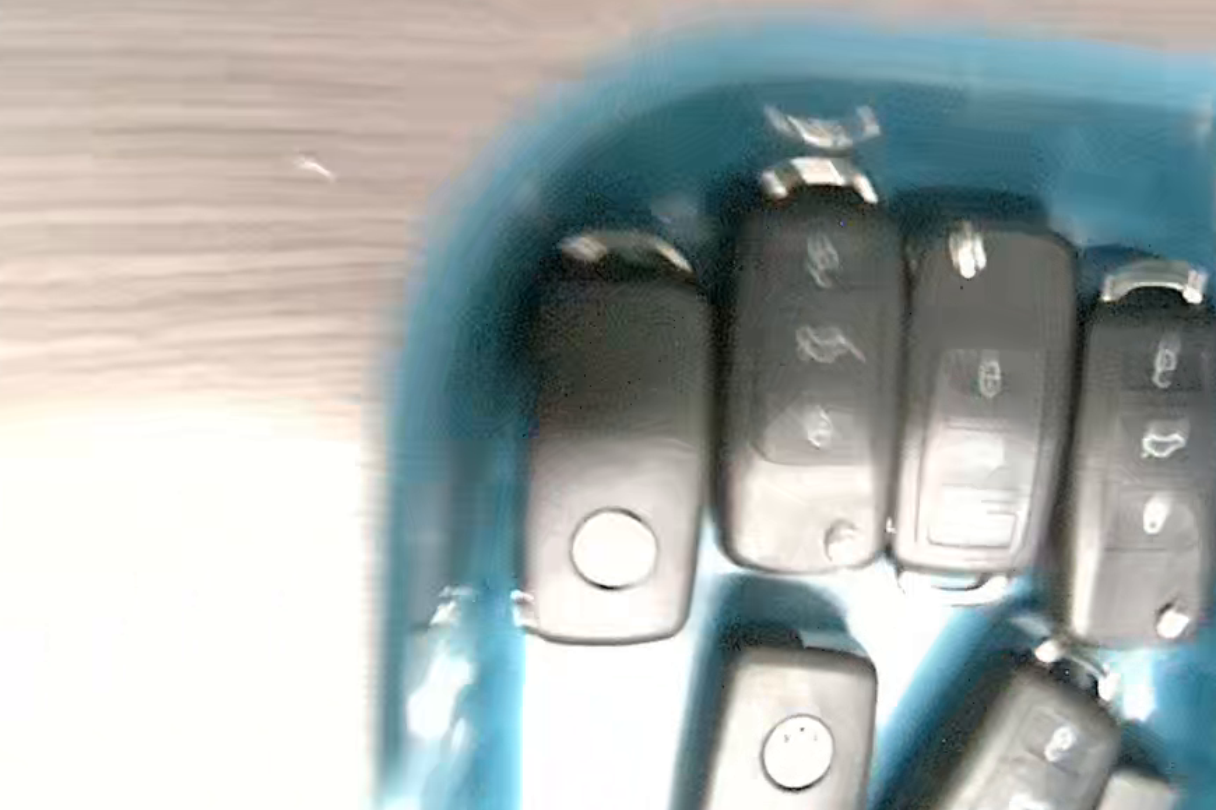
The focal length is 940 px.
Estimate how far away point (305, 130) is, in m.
0.166
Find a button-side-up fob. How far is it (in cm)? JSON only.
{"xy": [818, 296], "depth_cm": 15.8}
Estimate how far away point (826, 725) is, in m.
0.172
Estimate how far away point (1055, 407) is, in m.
0.168
